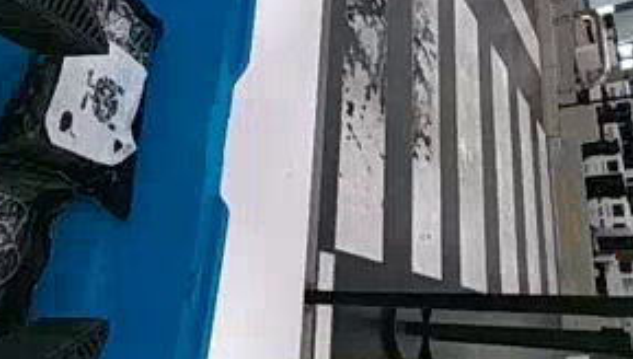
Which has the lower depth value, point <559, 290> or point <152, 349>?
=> point <152, 349>
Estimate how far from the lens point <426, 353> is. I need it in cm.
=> 236.1 cm
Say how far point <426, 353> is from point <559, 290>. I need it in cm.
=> 396.6 cm
